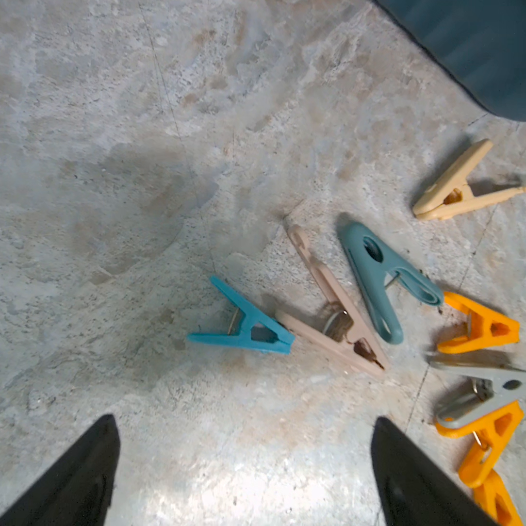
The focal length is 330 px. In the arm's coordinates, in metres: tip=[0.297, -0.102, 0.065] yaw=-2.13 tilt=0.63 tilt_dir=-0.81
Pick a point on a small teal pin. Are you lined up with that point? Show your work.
Small teal pin: at (245, 329)
Spot straight below the gripper: (222, 373)
Error right in the image ≈ 0.009 m
Error up in the image ≈ 0.020 m
Image right, in the arm's axes = (cos(yaw), sin(yaw)) = (cos(-2.13), sin(-2.13)) = (-0.531, -0.848)
Image up, in the arm's axes = (-sin(yaw), cos(yaw)) = (0.848, -0.531)
Move = error right · image right + error up · image up = 0.009 · (-0.531, -0.848) + 0.020 · (0.848, -0.531) = (0.012, -0.018) m
Target = tip + move = (0.297, -0.102) + (0.012, -0.018) = (0.309, -0.120) m
Length of the move = √(0.012² + (-0.018)²) = 0.022 m
Lined up (within 0.02 m)? 0.022 ≥ 0.02, so no
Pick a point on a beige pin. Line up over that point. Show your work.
Beige pin: at (337, 318)
Spot straight below the gripper: (222, 373)
Error right in the image ≈ 0.057 m
Error up in the image ≈ 0.023 m
Image right, in the arm's axes = (cos(yaw), sin(yaw)) = (cos(-2.13), sin(-2.13)) = (-0.531, -0.848)
Image up, in the arm's axes = (-sin(yaw), cos(yaw)) = (0.848, -0.531)
Move = error right · image right + error up · image up = 0.057 · (-0.531, -0.848) + 0.023 · (0.848, -0.531) = (-0.011, -0.061) m
Target = tip + move = (0.297, -0.102) + (-0.011, -0.061) = (0.286, -0.163) m
Length of the move = √((-0.011)² + (-0.061)²) = 0.062 m
Already lined up (within 0.02 m)? 0.062 ≥ 0.02, so no
